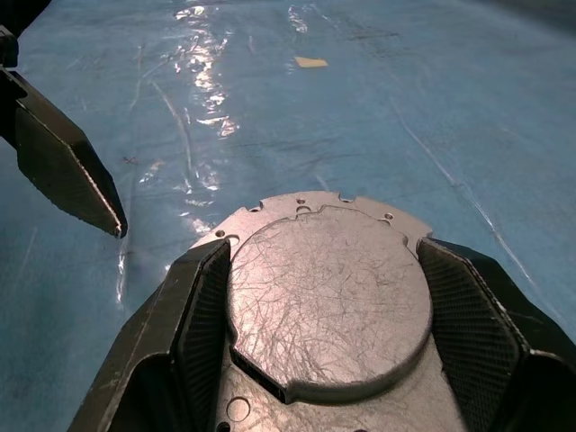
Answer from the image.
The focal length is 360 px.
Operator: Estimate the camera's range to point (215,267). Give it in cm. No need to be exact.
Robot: 9
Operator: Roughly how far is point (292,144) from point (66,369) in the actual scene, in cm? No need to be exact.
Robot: 16
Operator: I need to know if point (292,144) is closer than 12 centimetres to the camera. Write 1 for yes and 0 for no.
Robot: 0
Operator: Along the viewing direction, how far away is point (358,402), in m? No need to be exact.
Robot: 0.07
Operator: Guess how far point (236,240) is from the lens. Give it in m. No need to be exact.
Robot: 0.11
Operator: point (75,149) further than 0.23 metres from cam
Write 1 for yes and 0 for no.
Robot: 0
